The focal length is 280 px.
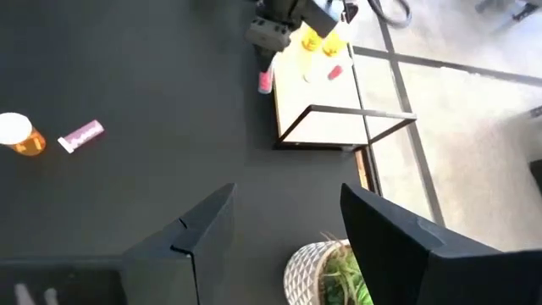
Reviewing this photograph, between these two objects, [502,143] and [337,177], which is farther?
[502,143]

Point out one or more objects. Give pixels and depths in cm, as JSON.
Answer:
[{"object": "shelf stand yellow bottles", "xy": [311, 41], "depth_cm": 60.0}]

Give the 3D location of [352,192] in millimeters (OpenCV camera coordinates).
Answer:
(29, 14, 94)

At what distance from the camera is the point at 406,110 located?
74.94 inches

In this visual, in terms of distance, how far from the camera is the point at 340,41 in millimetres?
588

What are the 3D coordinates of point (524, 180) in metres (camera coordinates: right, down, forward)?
(1.889, 0.224, 2.020)

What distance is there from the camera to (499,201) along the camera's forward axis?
188.1cm

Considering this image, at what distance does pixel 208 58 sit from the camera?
1.928 feet

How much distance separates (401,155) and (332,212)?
4.612 ft

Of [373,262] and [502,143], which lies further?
[502,143]

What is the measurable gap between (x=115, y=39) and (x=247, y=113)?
296mm

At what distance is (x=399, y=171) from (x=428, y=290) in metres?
1.822

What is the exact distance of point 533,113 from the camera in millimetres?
2327

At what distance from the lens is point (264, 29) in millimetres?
339

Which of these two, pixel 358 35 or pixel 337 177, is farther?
pixel 358 35

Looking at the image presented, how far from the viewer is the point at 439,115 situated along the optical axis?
199.3 centimetres

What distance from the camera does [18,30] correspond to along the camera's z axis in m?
0.485
